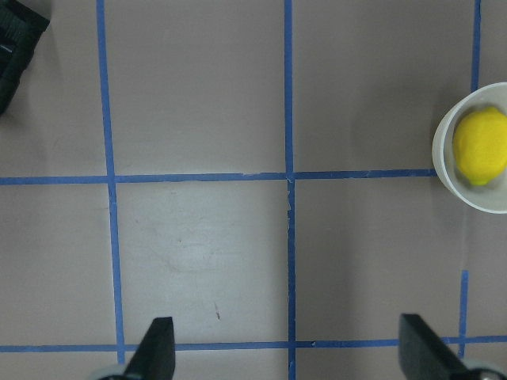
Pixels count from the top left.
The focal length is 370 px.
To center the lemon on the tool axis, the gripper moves 255 millimetres to the right and 84 millimetres up.
